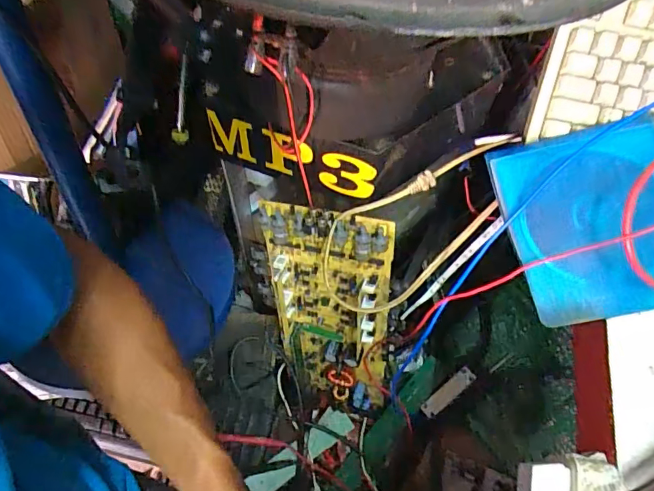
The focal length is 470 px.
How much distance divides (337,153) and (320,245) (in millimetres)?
132

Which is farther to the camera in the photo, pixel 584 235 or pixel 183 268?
pixel 183 268

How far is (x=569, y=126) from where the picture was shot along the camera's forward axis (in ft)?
1.38

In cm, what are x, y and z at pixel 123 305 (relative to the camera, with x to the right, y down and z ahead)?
(-16.4, 4.8, 36.5)

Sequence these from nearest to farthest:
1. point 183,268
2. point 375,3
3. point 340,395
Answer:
1. point 375,3
2. point 183,268
3. point 340,395

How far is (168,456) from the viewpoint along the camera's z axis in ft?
1.21

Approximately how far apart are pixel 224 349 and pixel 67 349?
0.34 metres

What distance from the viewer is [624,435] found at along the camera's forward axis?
13.12 inches

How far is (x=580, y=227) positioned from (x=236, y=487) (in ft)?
1.15

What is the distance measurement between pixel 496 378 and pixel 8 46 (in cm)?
69.8

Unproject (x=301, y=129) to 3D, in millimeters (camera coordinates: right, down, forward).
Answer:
(-21, -95, 381)

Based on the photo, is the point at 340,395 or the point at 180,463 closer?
the point at 180,463

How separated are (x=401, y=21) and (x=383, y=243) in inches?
11.04

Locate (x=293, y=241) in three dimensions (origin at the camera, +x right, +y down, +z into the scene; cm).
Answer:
(-3.9, -0.5, 52.7)

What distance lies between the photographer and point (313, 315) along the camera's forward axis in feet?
1.98

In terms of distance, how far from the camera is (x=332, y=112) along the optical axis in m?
0.38

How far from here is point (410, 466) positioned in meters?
0.67

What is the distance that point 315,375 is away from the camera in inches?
27.76

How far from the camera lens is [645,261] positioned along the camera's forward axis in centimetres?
38.2

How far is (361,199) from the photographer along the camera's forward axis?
1.561 feet

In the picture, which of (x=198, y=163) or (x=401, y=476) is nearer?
(x=401, y=476)

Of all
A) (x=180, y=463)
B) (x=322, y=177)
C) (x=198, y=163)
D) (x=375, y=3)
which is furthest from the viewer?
(x=198, y=163)

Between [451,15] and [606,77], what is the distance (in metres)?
0.27
